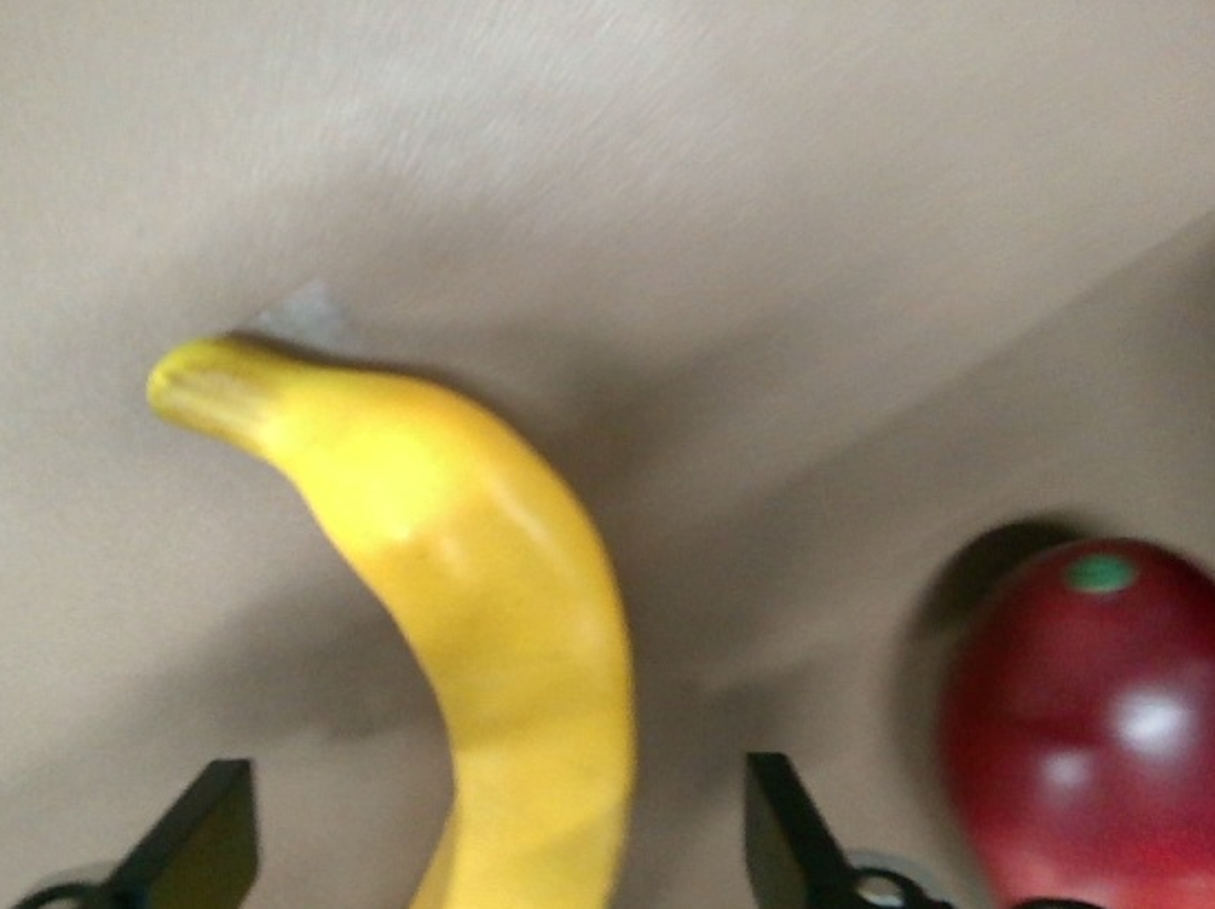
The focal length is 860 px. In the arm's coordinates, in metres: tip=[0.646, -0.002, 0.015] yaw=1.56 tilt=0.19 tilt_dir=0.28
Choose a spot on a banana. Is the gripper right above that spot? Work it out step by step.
Banana: at (459, 527)
Spot straight below the gripper: (504, 778)
Offset right in the image ≈ -0.006 m
Offset up in the image ≈ 0.055 m
Image right, in the arm's axes = (cos(yaw), sin(yaw)) = (cos(1.56), sin(1.56)) = (0.011, 1.000)
Image up, in the arm's axes = (-sin(yaw), cos(yaw)) = (-1.000, 0.011)
Move = offset right · image right + offset up · image up = -0.006 · (0.011, 1.000) + 0.055 · (-1.000, 0.011) = (-0.055, -0.005) m
New position = tip + move = (0.646, -0.002) + (-0.055, -0.005) = (0.591, -0.007) m
Length of the move = √((-0.055)² + (-0.005)²) = 0.055 m
Lined up (within 0.02 m)? 0.055 ≥ 0.02, so no
